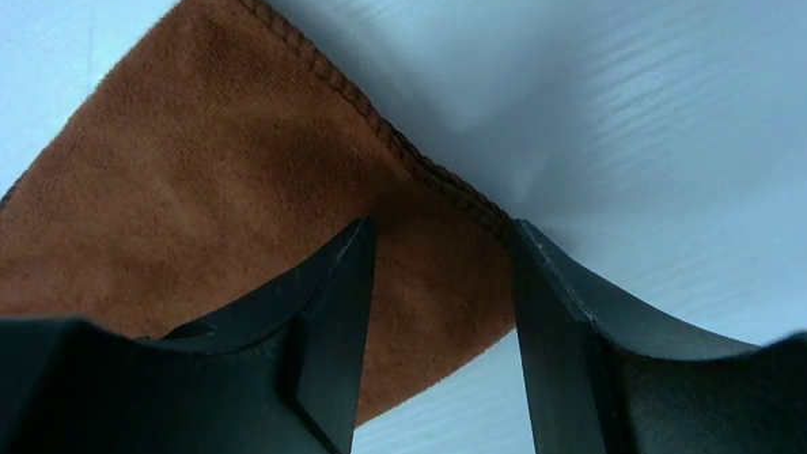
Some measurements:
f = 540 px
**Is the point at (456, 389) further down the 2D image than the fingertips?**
Yes

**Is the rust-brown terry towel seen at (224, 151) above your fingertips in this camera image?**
Yes

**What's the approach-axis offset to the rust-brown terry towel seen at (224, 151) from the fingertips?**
0.014 m

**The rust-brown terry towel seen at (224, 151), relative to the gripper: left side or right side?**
Left

